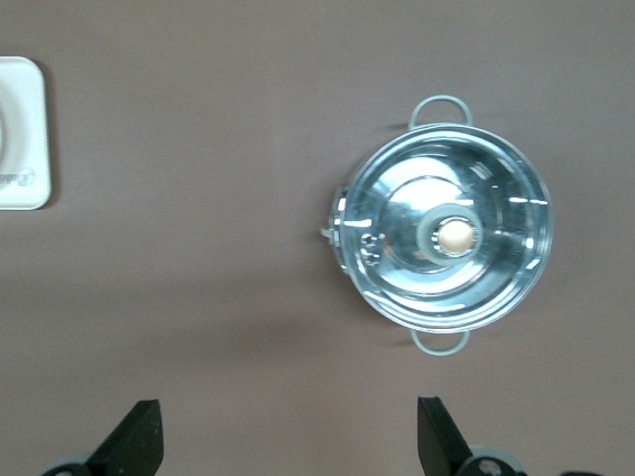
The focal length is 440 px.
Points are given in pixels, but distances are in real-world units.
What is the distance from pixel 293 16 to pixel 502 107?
0.318 m

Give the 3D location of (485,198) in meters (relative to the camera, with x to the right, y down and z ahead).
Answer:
(0.221, -0.052, 0.571)

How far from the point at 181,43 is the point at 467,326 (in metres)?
0.544

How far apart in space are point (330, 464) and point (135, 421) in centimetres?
62.3

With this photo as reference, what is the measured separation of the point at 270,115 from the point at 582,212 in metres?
0.467

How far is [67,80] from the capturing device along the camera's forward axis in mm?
637

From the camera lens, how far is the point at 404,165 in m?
0.574

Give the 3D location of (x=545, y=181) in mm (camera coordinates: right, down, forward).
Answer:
(324, -80, 612)

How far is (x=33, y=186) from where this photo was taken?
25.63 inches

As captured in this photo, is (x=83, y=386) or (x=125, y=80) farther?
(x=83, y=386)

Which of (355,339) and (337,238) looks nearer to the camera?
(337,238)

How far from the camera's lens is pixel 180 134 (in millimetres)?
636

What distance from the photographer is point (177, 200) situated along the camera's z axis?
2.117ft

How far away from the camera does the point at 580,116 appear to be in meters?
0.601

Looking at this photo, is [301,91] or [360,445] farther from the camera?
[360,445]

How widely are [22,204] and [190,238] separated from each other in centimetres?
26.1

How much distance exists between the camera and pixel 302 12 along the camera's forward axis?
610 millimetres

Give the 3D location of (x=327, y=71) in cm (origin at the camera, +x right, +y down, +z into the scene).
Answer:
(1.4, -23.4, 61.5)

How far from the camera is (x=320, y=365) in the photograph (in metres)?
0.657

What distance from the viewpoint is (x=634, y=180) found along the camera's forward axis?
0.605m

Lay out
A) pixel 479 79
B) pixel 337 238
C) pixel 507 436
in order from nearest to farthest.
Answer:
1. pixel 337 238
2. pixel 479 79
3. pixel 507 436

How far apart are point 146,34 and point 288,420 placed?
2.005 feet

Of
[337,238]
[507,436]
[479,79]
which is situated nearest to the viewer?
[337,238]
